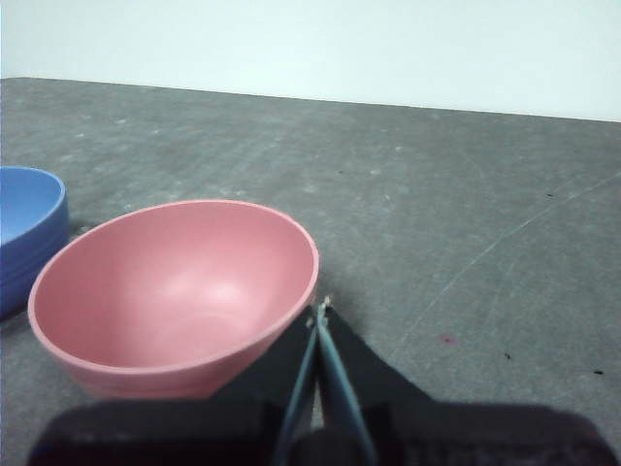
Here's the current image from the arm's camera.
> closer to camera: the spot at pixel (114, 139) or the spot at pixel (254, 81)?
spot at pixel (114, 139)
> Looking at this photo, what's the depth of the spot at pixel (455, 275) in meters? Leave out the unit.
0.356
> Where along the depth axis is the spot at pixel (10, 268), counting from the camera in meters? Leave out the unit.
0.276
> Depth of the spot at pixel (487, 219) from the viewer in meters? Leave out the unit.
0.430
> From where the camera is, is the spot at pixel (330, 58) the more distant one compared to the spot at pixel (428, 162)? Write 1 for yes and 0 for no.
1
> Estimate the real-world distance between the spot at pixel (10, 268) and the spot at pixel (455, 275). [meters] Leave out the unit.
0.316
